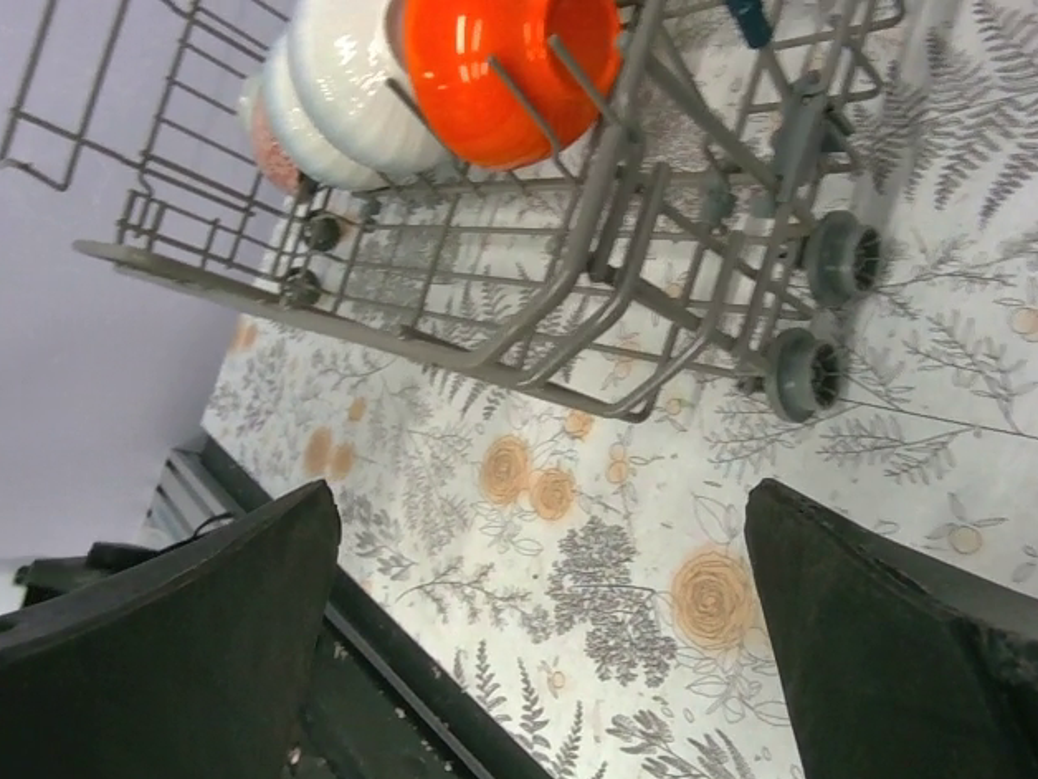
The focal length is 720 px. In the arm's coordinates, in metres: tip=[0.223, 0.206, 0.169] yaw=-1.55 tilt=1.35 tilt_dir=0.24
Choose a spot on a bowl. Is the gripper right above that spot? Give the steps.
Bowl: at (461, 32)
Spot straight below the gripper: (856, 576)
Gap right in the image ~ -0.076 m
Gap up in the image ~ 0.220 m
Image right, in the arm's axes = (cos(yaw), sin(yaw)) = (cos(-1.55), sin(-1.55)) = (0.021, -1.000)
Image up, in the arm's axes = (-sin(yaw), cos(yaw)) = (1.000, 0.021)
Move = gap right * image right + gap up * image up = -0.076 * (0.021, -1.000) + 0.220 * (1.000, 0.021) = (0.218, 0.081) m
New position = tip + move = (0.223, 0.206) + (0.218, 0.081) = (0.441, 0.287) m
Distance to move = sqrt(0.218**2 + 0.081**2) = 0.233 m
Lined up (within 0.02 m)? 0.233 >= 0.02, so no
